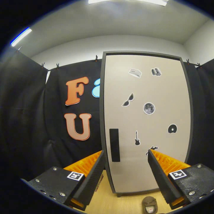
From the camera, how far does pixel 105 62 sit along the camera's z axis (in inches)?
13.56

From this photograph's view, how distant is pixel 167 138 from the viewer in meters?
0.28

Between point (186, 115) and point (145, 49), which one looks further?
point (145, 49)

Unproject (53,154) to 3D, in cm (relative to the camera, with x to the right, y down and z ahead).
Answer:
(-59.5, 54.4, 79.2)

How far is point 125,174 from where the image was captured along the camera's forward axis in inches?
11.12

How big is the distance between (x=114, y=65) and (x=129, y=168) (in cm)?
44.8

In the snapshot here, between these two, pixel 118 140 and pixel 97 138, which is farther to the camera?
pixel 97 138

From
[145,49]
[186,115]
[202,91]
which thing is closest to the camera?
[186,115]

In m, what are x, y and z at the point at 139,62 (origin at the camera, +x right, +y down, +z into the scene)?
(0.115, -0.197, 0.323)

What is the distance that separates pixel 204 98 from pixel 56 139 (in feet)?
5.49

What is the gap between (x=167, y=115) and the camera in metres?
0.29

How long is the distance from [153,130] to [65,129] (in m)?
0.84

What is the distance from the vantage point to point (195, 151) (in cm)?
62.7

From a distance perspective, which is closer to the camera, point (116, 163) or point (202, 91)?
point (116, 163)

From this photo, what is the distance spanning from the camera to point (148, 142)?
0.29 metres

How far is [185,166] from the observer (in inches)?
2.25

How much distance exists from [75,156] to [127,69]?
962 millimetres

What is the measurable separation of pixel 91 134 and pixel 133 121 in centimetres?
60.7

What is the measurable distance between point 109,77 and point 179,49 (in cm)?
157.5

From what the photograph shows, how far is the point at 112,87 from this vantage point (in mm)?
325

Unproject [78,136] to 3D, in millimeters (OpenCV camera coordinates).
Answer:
(-275, 302, 839)

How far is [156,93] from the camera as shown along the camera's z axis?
0.988 feet

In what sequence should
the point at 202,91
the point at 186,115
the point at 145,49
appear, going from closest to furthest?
1. the point at 186,115
2. the point at 202,91
3. the point at 145,49
